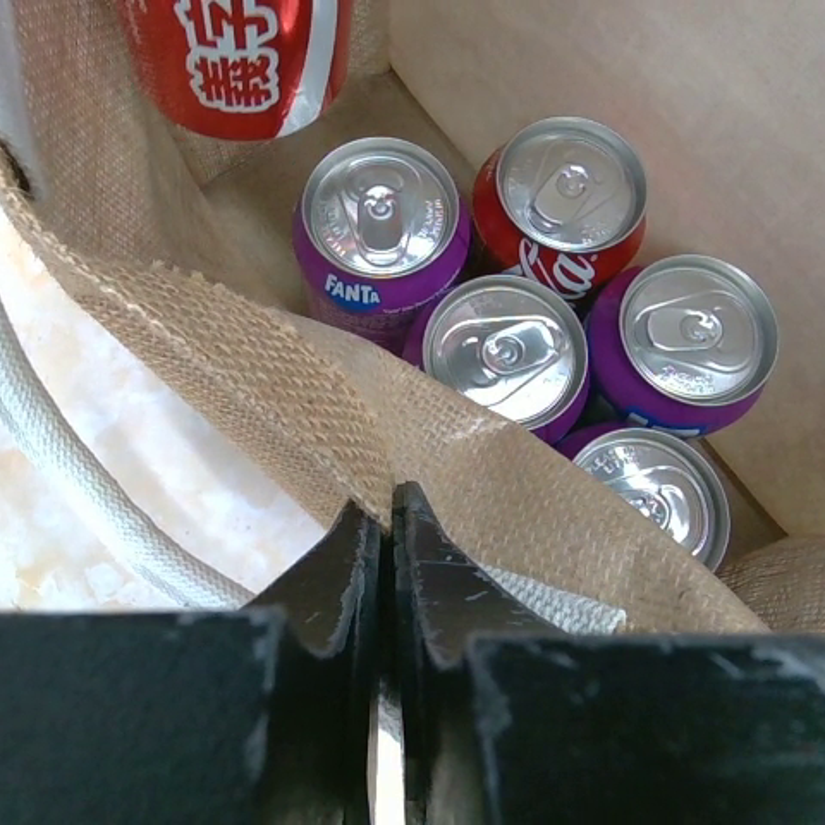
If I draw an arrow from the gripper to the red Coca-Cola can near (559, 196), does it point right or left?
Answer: right
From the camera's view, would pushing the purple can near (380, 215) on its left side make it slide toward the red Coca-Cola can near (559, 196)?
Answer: yes
